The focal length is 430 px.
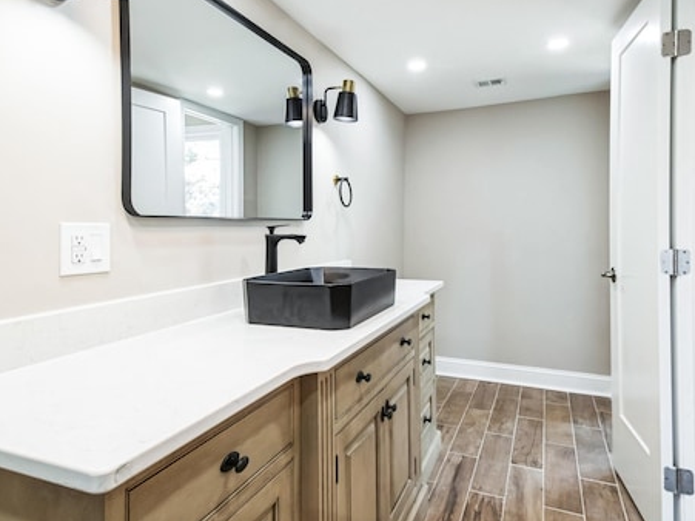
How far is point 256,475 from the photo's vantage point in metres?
0.87

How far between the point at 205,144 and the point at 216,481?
44.3 inches

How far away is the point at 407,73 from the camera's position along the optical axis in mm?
2644

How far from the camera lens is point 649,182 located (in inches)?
62.9

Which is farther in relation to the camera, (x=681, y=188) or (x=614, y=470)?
(x=614, y=470)

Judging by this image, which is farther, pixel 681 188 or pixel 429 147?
pixel 429 147

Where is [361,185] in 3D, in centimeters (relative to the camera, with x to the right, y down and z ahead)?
(10, -49, 275)

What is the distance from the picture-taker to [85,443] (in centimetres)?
62

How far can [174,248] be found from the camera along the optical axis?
4.59 feet

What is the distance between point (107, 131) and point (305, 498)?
1071mm

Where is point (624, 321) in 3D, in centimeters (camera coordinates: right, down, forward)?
(127, 28, 190)

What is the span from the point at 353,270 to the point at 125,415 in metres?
1.37

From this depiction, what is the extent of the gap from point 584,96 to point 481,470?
260cm

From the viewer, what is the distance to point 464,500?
6.27 feet

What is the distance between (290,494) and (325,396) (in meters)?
0.22

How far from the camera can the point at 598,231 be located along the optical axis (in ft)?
9.79

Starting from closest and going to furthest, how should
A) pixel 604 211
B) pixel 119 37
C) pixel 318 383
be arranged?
1. pixel 318 383
2. pixel 119 37
3. pixel 604 211

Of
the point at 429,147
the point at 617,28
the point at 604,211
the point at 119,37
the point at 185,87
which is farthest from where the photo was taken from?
the point at 429,147

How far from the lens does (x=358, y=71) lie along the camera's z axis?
2.62 metres

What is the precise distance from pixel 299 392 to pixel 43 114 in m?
0.89

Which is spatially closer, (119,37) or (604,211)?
(119,37)

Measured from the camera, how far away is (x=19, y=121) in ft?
3.26

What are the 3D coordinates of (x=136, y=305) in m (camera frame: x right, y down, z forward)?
(-0.60, 0.13, 1.25)
